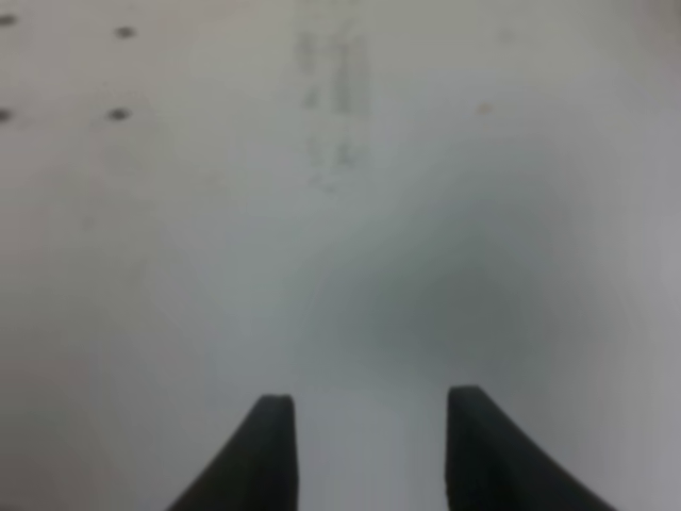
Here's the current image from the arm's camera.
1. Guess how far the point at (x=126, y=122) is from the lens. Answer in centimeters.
40.5 cm
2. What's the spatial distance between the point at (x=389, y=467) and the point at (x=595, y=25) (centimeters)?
34.0 cm
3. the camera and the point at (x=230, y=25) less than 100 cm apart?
Yes
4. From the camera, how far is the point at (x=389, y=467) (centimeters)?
36.0 cm
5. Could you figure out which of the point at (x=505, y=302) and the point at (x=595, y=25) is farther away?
The point at (x=595, y=25)
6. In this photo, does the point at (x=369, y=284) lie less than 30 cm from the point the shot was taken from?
No
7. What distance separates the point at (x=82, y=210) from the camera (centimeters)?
38.5 cm
